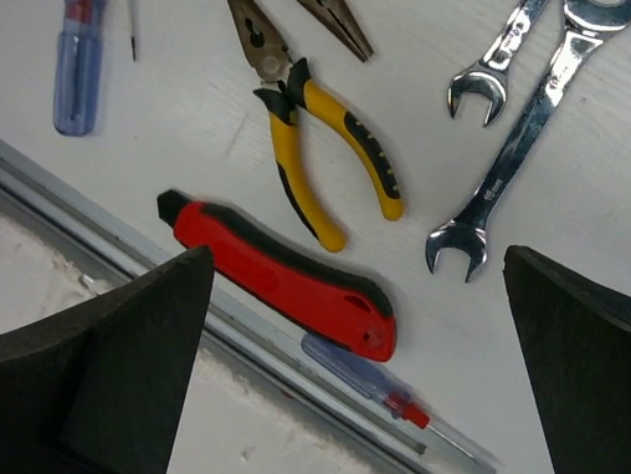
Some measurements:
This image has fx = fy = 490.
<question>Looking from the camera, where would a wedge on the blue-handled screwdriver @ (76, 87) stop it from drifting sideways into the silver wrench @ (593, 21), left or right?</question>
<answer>right</answer>
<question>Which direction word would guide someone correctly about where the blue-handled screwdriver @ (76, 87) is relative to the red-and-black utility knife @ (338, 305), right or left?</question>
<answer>left</answer>
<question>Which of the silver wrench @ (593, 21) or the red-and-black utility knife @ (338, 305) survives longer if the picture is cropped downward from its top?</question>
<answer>the red-and-black utility knife</answer>
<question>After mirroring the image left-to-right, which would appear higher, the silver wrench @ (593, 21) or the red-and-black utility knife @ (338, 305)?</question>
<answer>the silver wrench</answer>
